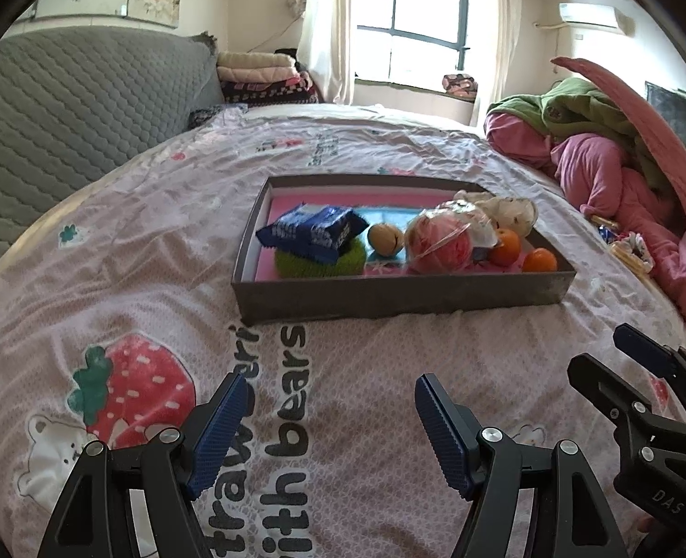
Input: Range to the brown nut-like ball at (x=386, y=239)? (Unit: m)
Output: approximately 0.240 m
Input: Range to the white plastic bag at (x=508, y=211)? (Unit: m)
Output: approximately 0.255 m
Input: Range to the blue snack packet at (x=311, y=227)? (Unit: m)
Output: approximately 0.199 m
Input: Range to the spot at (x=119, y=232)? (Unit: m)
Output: approximately 0.271 m
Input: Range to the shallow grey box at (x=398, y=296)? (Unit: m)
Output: approximately 0.190 m
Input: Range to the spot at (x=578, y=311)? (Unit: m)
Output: approximately 0.214 m
